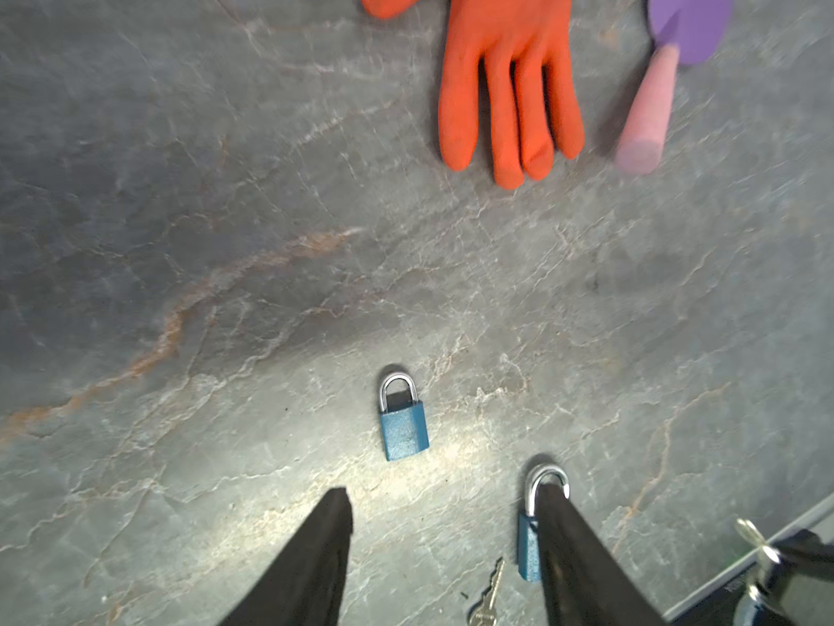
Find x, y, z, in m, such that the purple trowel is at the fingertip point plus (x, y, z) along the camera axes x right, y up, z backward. (0.184, 0.247, -0.164)
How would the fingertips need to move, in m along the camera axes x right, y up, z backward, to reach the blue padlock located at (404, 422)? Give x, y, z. (-0.016, -0.006, -0.095)
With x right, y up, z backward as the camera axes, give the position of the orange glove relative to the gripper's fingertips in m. (0.037, 0.195, -0.102)
